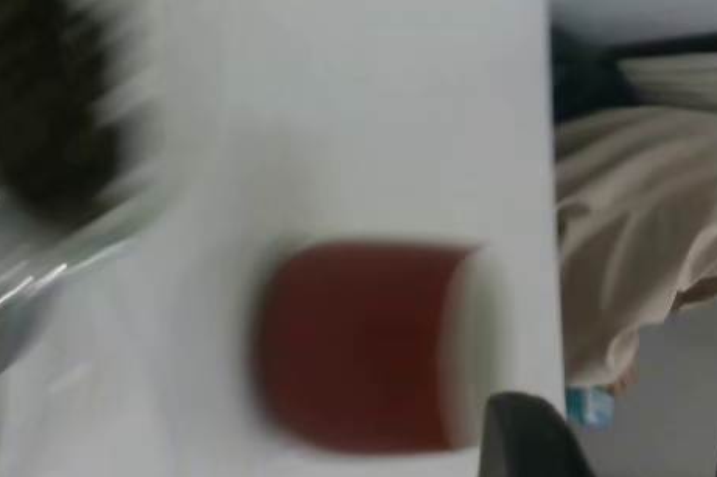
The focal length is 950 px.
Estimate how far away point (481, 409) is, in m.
0.420
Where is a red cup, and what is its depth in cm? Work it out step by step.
Position in the image: (375, 358)
Edges: (374, 243), (374, 452)
Apparent size = 452 − 243 = 209 px
Real size ≈ 8.7 cm
Depth = focal length × real size / apparent size = 950 × 8.7 / 209 = 39.5 cm
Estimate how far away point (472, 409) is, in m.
0.417
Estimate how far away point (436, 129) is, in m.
0.639
